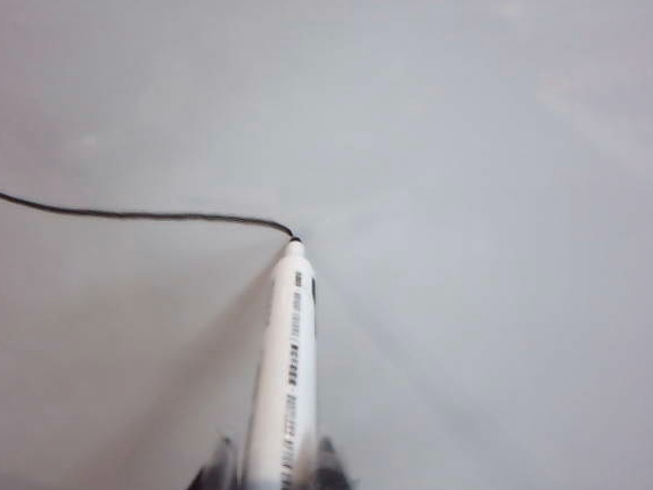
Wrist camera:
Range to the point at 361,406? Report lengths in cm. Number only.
21.7
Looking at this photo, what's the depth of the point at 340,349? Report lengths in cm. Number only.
21.0
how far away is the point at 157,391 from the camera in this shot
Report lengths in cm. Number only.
23.8
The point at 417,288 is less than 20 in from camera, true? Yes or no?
yes
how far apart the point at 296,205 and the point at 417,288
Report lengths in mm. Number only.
55
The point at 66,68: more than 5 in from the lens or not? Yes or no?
yes
